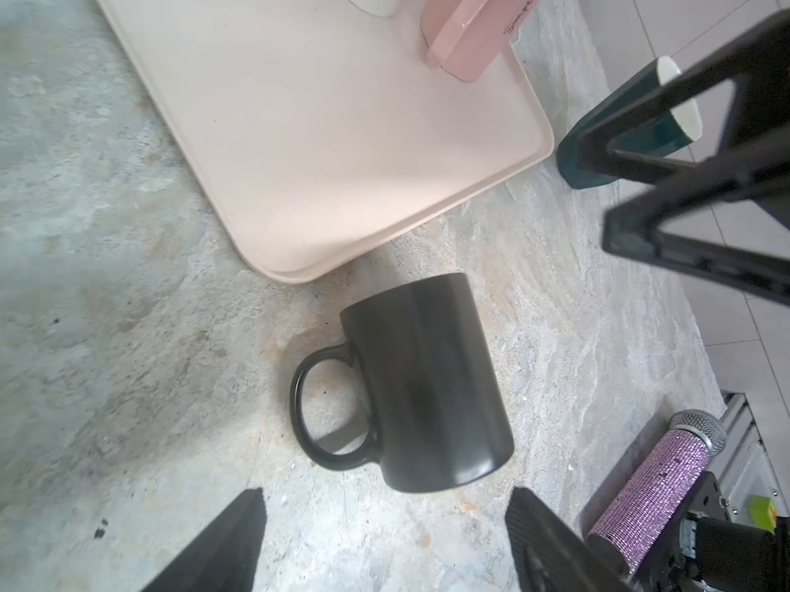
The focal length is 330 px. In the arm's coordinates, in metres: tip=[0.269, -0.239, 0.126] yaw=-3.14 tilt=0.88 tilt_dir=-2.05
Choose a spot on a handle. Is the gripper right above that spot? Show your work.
Handle: at (358, 457)
Going straight down, the gripper lands at: (291, 456)
Error right in the image ≈ 0.033 m
Error up in the image ≈ -0.001 m
Image right, in the arm's axes = (cos(yaw), sin(yaw)) = (cos(-3.14), sin(-3.14)) = (-1.000, -0.002)
Image up, in the arm's axes = (-sin(yaw), cos(yaw)) = (0.002, -1.000)
Move = error right * image right + error up * image up = 0.033 * (-1.000, -0.002) + (-0.001) * (0.002, -1.000) = (-0.033, 0.001) m
Goal = tip + move = (0.269, -0.239) + (-0.033, 0.001) = (0.236, -0.238) m
Length of the move = sqrt((-0.033)^2 + 0.001^2) = 0.033 m
Lined up (within 0.02 m)? 0.033 >= 0.02, so no
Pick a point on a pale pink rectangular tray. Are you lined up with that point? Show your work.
Pale pink rectangular tray: at (335, 142)
Going straight down, the gripper lands at: (291, 456)
Error right in the image ≈ 0.012 m
Error up in the image ≈ 0.203 m
Image right, in the arm's axes = (cos(yaw), sin(yaw)) = (cos(-3.14), sin(-3.14)) = (-1.000, -0.002)
Image up, in the arm's axes = (-sin(yaw), cos(yaw)) = (0.002, -1.000)
Move = error right * image right + error up * image up = 0.012 * (-1.000, -0.002) + 0.203 * (0.002, -1.000) = (-0.012, -0.203) m
Goal = tip + move = (0.269, -0.239) + (-0.012, -0.203) = (0.257, -0.442) m
Length of the move = sqrt((-0.012)^2 + (-0.203)^2) = 0.203 m
Lined up (within 0.02 m)? 0.203 >= 0.02, so no
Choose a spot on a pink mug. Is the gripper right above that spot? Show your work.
Pink mug: at (467, 27)
Going straight down, the gripper lands at: (291, 456)
Error right in the image ≈ 0.112 m
Error up in the image ≈ 0.326 m
Image right, in the arm's axes = (cos(yaw), sin(yaw)) = (cos(-3.14), sin(-3.14)) = (-1.000, -0.002)
Image up, in the arm's axes = (-sin(yaw), cos(yaw)) = (0.002, -1.000)
Move = error right * image right + error up * image up = 0.112 * (-1.000, -0.002) + 0.326 * (0.002, -1.000) = (-0.111, -0.326) m
Goal = tip + move = (0.269, -0.239) + (-0.111, -0.326) = (0.158, -0.565) m
Length of the move = sqrt((-0.111)^2 + (-0.326)^2) = 0.344 m
Lined up (within 0.02 m)? 0.344 >= 0.02, so no
